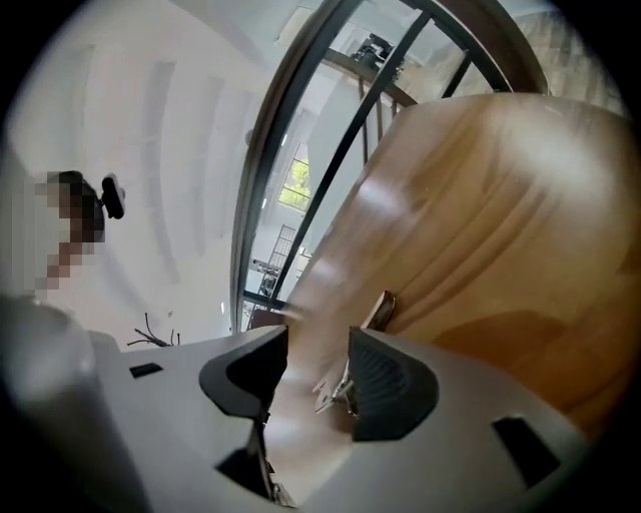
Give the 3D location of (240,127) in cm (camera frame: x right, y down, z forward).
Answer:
(-227.6, -344.7, 315.2)

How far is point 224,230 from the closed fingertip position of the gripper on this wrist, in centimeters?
624.5

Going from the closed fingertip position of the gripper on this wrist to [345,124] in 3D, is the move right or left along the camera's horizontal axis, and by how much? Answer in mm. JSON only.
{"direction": "right", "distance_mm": 229}

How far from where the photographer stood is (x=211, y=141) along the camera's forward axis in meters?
2.58

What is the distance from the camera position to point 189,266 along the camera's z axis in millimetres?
3679

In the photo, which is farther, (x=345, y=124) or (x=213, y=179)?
(x=213, y=179)

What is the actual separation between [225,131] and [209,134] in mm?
552

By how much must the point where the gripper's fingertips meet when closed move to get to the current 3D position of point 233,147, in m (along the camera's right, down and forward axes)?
(-2.558, -3.064, 3.339)

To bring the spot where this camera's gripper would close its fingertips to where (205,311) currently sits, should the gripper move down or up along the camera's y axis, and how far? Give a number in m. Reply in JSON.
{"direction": "down", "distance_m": 1.983}

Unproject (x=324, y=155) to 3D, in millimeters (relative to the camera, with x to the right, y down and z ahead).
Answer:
(1, -1087, 1525)

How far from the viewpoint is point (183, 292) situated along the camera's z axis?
339.8 centimetres

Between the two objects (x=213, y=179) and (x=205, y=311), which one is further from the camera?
(x=205, y=311)

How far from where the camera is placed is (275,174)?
574.3cm

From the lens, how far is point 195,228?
3527mm

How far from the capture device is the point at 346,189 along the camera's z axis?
1.82 meters

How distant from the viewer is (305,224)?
51.1 cm

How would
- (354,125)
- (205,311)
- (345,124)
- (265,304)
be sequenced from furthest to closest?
(205,311) > (345,124) > (265,304) > (354,125)

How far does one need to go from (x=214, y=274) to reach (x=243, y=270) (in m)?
5.46

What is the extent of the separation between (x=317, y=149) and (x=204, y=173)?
3.39 m

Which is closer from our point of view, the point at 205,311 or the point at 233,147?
the point at 233,147

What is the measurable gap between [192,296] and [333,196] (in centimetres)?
505.1

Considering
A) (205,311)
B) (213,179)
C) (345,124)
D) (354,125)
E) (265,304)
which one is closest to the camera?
(354,125)

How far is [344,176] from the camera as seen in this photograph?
5.573ft

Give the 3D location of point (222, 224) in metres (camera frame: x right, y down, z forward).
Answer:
(-3.666, -1.032, 4.883)

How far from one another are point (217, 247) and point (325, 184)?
5730 mm

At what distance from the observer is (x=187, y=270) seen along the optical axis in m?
3.61

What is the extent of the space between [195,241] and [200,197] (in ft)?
4.36
